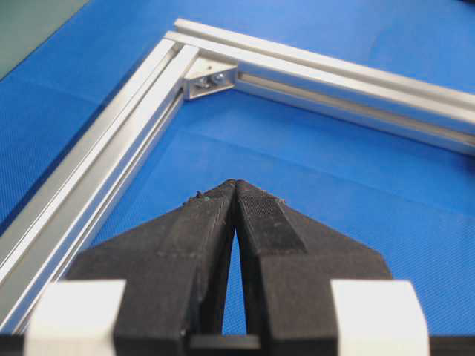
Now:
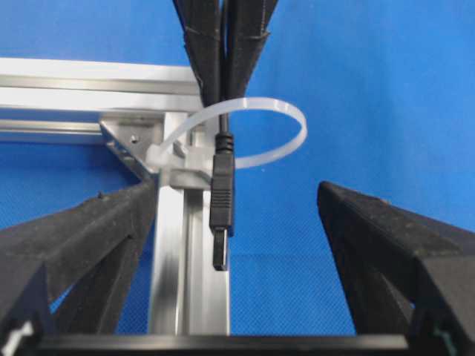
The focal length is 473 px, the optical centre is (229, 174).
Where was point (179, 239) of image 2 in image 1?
out of view
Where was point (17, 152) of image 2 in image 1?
[415, 146]
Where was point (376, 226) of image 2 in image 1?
on the gripper
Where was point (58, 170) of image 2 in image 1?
[444, 164]
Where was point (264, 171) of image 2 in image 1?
out of view
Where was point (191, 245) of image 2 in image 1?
out of view
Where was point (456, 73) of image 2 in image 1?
out of view
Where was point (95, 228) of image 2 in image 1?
on the gripper
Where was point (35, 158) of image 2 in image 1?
[428, 153]
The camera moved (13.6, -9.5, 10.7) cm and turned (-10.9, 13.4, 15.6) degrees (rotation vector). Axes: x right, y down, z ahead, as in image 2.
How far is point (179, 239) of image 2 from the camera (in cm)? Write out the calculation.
In image 1: out of view, so can't triangulate
Depth ≈ 18.9 cm
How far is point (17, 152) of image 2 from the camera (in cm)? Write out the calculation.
In image 1: (415, 146)
Lens distortion: small
With the camera's turn undone = (415, 146) rotated by (10.9, -13.4, -15.6) degrees = (276, 25)
Shift in x = 276 - 17 = 259 px
Pixels from centre = 276 - 229 = 47 px
Depth = (focal length * move right - pixels from centre * move ahead) / shift = (473 * 13.6 - 47 * 10.7) / 259 = (6432.8 - 502.9) / 259 = 5929.9 / 259 = 22.9 cm
